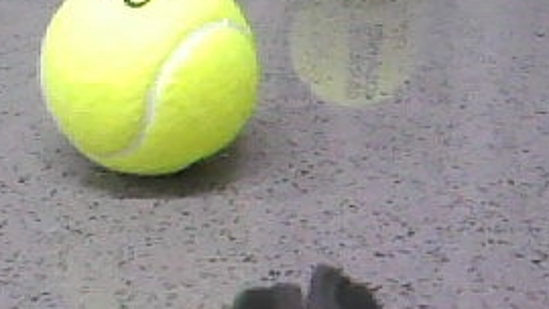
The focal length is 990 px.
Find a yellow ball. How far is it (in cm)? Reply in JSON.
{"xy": [149, 72], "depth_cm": 29.0}
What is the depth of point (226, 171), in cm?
33.2
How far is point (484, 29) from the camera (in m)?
0.47
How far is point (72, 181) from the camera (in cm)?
32.3
